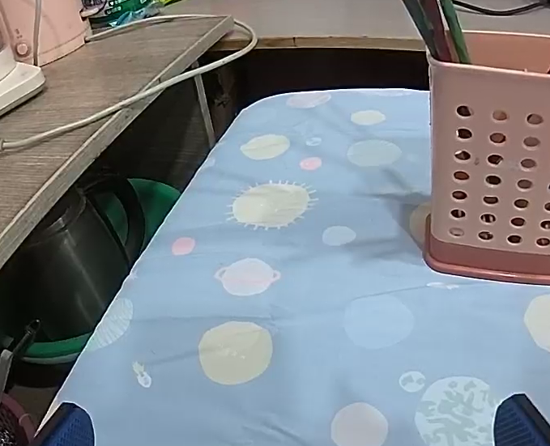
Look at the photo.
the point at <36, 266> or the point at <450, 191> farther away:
The point at <36, 266>
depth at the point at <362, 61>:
61cm
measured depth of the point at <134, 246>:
68cm
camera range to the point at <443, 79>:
24cm
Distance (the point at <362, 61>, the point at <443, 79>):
39cm
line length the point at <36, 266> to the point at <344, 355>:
41cm
